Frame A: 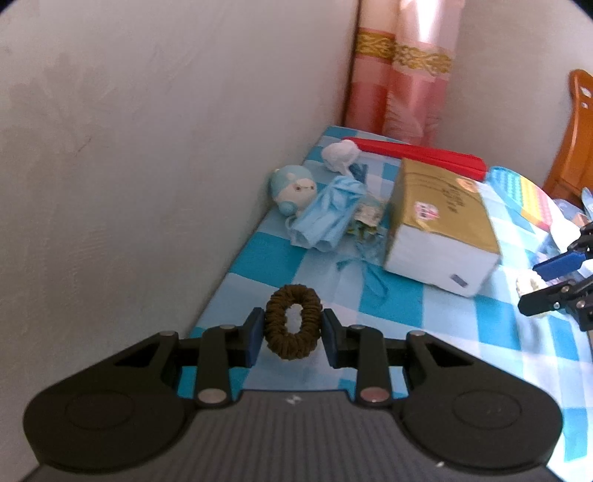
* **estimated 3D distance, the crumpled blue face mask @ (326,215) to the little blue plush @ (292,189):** 0.048 m
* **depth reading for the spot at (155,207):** 0.122 m
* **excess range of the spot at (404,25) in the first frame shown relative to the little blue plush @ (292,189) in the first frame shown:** 0.126 m
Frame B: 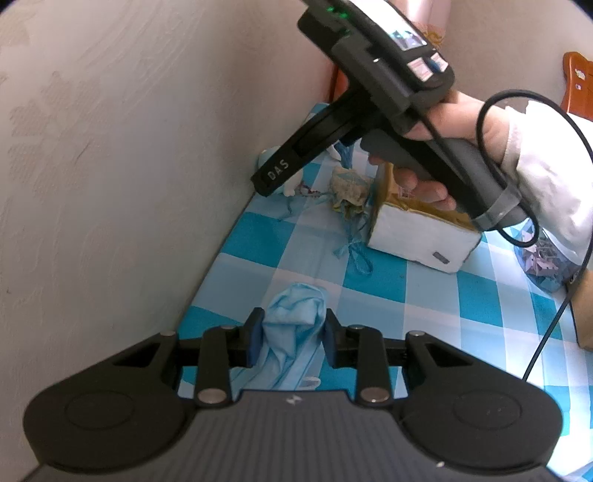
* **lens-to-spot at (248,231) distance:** 0.256 m
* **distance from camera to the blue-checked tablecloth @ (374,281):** 0.228 m
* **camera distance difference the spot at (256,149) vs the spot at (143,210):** 0.137 m
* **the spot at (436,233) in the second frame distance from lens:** 0.210 m
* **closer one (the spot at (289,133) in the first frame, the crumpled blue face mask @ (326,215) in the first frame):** the crumpled blue face mask @ (326,215) in the first frame
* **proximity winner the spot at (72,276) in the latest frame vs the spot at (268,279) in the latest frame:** the spot at (72,276) in the latest frame
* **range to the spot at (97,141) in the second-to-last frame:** 0.075 m
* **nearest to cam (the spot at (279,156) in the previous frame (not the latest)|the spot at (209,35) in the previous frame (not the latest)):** the spot at (209,35) in the previous frame (not the latest)
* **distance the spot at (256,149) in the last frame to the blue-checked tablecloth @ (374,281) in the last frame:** 0.169 m
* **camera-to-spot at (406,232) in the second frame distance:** 0.220 m
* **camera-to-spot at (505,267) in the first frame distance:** 0.252 m
